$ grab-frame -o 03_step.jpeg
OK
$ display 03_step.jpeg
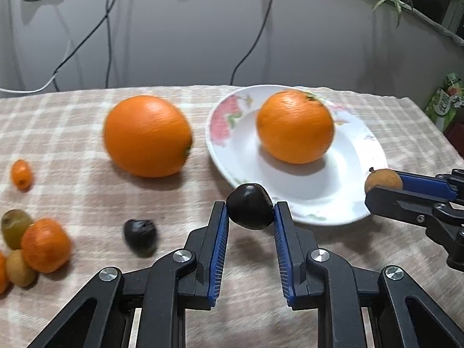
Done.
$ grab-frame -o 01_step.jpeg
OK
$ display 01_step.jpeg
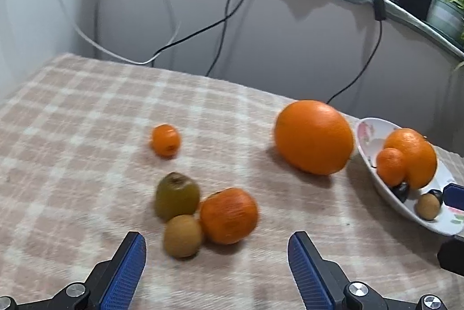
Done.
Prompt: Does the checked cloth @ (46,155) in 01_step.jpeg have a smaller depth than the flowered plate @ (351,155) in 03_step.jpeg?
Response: yes

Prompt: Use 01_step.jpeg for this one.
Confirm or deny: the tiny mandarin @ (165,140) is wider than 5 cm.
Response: no

